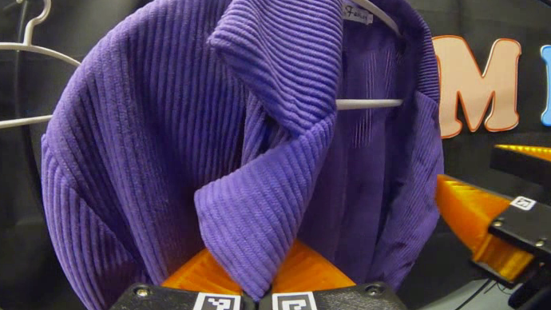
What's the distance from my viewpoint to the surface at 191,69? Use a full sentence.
The z-distance from the camera to the surface at 191,69 is 95 millimetres.
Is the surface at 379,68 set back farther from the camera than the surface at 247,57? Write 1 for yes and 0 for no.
1
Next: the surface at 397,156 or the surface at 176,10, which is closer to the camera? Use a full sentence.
When the surface at 397,156 and the surface at 176,10 are compared by distance to the camera, the closer is the surface at 176,10.
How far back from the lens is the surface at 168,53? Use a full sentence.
From the lens, the surface at 168,53 is about 89 millimetres away.
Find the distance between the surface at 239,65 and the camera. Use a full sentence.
From where the picture was taken, the surface at 239,65 is about 79 millimetres away.
